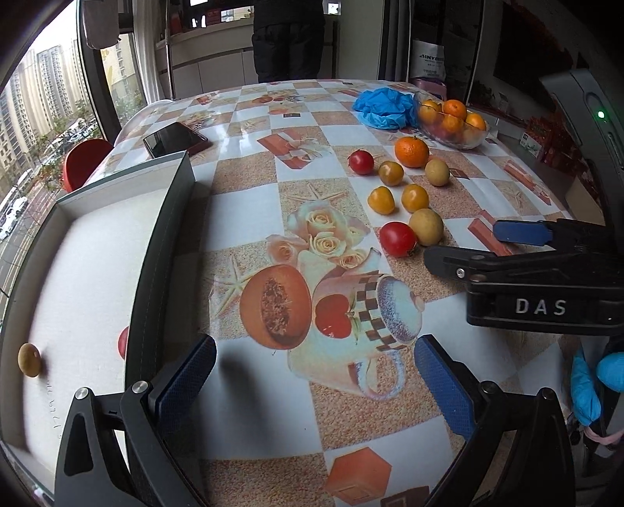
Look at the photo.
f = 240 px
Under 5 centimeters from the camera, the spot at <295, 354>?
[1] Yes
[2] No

[2] No

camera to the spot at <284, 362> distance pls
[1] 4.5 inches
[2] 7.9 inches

[1] 4.5 inches

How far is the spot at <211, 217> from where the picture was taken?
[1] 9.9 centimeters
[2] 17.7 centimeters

[2] 17.7 centimeters

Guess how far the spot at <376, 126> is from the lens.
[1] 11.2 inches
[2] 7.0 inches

[1] 11.2 inches

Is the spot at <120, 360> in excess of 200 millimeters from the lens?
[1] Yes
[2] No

[2] No

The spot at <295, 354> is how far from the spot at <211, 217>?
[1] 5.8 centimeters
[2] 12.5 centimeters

[2] 12.5 centimeters

